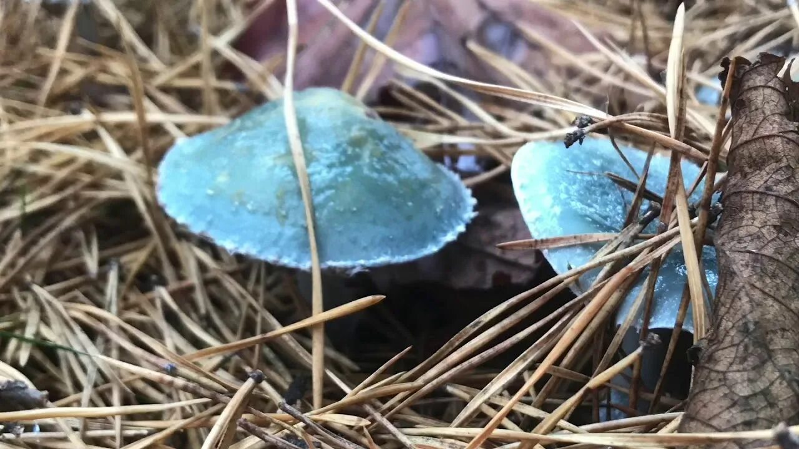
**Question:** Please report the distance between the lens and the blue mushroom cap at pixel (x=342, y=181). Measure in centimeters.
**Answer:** 11.8

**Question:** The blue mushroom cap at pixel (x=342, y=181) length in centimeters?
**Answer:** 4.4

